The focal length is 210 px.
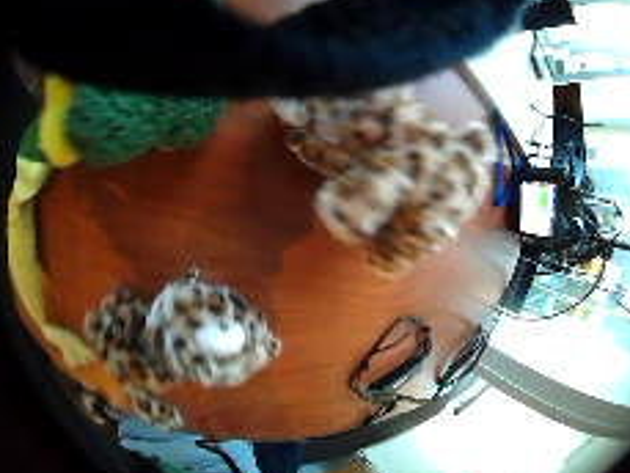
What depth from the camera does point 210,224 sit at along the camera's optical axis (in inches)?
4.83

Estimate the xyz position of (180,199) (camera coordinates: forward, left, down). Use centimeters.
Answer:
(11.2, 8.0, -1.8)

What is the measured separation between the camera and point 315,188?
139 mm

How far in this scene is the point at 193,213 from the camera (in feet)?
0.38

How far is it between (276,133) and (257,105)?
0.02m

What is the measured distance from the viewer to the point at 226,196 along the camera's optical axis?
0.12 metres

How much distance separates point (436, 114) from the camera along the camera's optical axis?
15.3cm

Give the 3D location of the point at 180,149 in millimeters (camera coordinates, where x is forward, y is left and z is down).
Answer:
(101, 78, -44)

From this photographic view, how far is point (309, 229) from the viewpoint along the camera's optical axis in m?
0.15

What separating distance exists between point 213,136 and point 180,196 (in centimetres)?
4.0

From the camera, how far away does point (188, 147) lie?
10.3 cm

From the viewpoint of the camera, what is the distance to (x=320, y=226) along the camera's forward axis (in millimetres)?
151

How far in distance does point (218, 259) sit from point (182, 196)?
0.04 m

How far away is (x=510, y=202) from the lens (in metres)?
0.29

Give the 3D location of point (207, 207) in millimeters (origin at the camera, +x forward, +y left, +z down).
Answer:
(119, 65, -15)
